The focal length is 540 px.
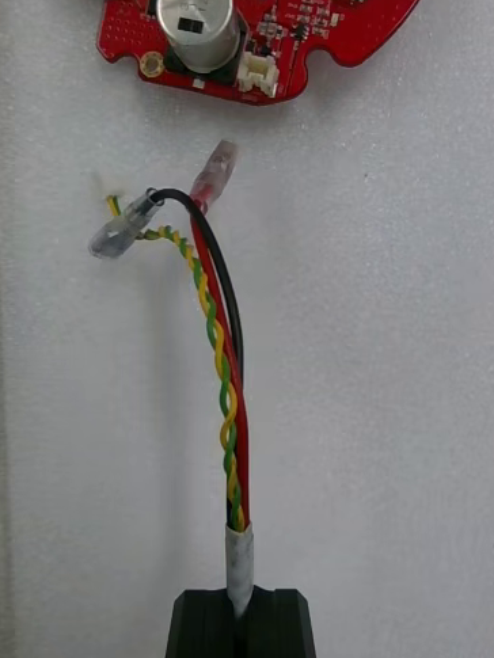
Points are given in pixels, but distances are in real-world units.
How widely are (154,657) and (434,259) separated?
0.136 m

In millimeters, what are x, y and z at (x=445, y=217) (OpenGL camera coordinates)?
(53, 29, -143)

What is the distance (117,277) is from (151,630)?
10.0 cm

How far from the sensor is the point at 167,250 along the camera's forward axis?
13.9cm

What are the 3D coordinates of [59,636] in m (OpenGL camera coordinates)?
(-0.053, -0.087, -0.147)

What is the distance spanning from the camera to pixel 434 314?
0.145 m

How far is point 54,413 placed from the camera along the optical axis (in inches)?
5.58

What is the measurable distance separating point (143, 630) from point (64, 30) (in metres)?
0.161

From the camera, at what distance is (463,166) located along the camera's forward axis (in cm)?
14.2

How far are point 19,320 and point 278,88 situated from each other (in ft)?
0.285

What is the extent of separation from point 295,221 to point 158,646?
0.409ft

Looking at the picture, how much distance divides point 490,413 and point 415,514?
35 mm

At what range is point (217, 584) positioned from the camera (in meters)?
0.149

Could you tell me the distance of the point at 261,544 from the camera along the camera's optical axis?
0.148m

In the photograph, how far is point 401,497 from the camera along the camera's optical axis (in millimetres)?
149

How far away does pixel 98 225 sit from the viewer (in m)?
0.138

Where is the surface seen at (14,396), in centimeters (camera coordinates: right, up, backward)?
(-6.2, -1.8, -14.1)

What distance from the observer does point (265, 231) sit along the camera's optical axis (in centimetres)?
14.0
